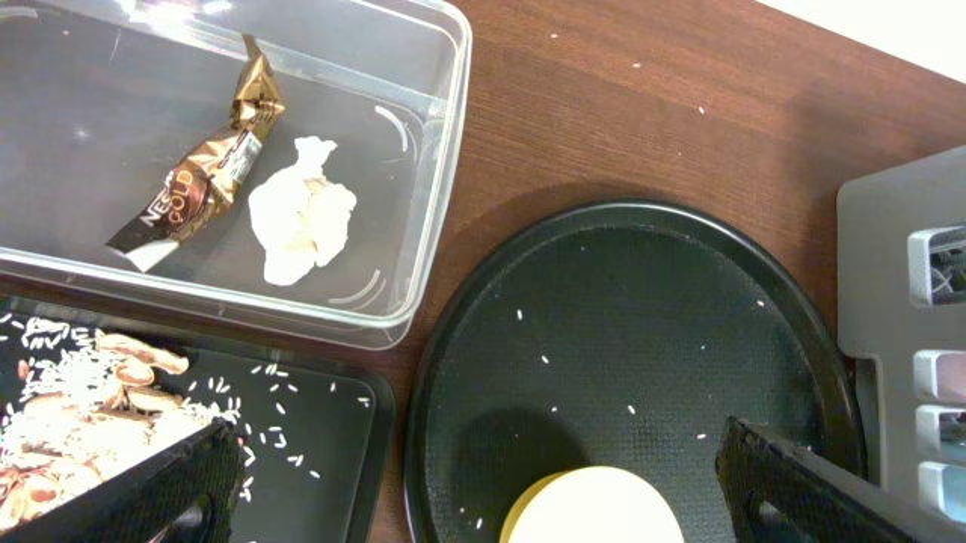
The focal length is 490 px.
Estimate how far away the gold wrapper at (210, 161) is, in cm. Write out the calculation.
Real span ≈ 14.0 cm
Endpoints: (139, 269), (271, 70)
Apparent span = sqrt((271 - 139)^2 + (269 - 70)^2) = 239 px
Distance = focal length * real span / apparent span = 490 * 14.0 / 239 = 28.7 cm
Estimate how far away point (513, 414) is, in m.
0.341
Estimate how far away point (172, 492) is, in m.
0.075
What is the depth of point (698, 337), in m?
0.390
